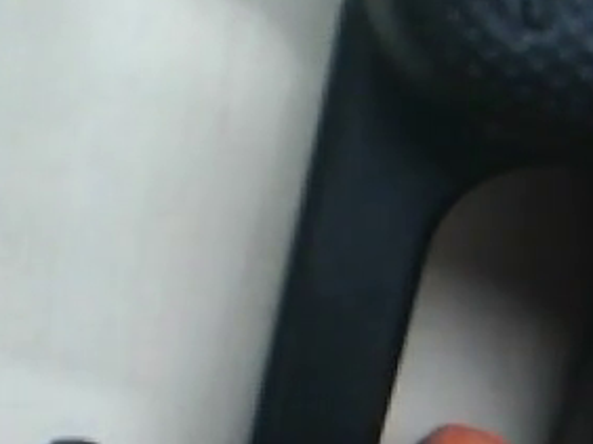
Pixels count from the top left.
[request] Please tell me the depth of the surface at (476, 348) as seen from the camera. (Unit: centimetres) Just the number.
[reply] 14.1
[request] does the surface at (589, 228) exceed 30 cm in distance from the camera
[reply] nope
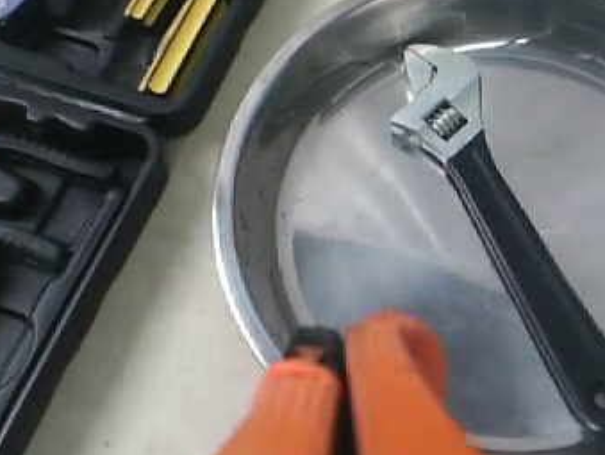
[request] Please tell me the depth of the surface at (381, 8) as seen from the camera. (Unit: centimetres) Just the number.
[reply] 39.9
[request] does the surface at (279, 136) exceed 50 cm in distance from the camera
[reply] nope
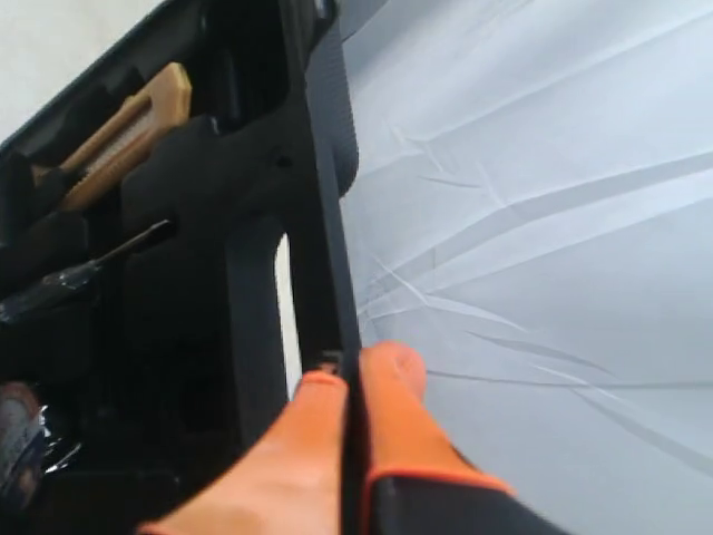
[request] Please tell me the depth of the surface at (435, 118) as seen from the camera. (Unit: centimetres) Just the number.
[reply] 58.2
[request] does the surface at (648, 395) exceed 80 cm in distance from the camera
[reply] nope
